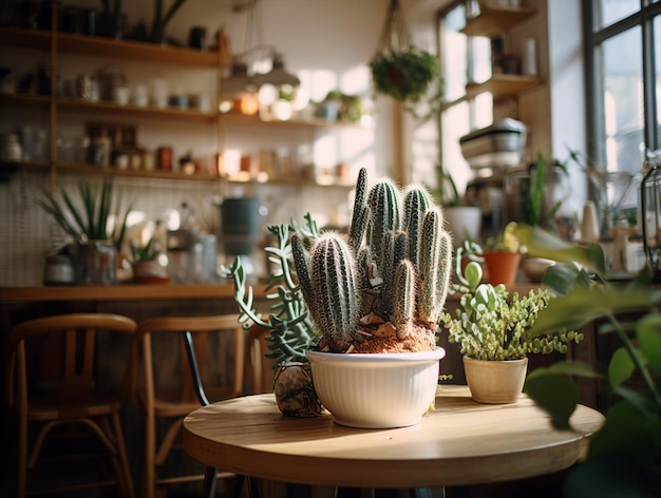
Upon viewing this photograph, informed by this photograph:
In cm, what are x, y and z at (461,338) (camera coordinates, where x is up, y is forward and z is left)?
(-16, 122, -24)

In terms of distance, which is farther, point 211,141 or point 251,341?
point 211,141

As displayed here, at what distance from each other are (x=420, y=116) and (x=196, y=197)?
6.47 feet

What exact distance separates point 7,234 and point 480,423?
459 cm

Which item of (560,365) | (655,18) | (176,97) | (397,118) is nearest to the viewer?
(560,365)

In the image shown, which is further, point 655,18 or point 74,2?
point 74,2

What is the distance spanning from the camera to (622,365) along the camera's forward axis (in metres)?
0.74

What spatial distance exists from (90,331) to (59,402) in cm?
31

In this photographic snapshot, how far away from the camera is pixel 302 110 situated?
547 cm

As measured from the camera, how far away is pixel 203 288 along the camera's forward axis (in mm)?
2785

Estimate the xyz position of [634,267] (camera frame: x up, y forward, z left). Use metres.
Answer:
(-0.07, 2.68, -1.23)

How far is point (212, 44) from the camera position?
17.1 feet

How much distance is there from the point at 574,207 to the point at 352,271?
9.52ft

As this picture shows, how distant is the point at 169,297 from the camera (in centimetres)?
276

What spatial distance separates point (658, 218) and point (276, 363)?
1941 mm

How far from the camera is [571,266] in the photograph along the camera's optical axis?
77 cm

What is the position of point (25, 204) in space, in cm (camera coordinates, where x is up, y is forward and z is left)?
(33, 482, 222)

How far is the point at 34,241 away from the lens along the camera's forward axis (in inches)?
191

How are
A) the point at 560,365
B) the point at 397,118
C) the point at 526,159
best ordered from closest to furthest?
the point at 560,365
the point at 526,159
the point at 397,118

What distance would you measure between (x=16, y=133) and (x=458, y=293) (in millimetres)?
3656

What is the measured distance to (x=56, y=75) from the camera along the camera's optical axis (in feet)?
15.7

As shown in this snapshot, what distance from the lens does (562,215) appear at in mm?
3508

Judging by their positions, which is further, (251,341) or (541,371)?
(251,341)
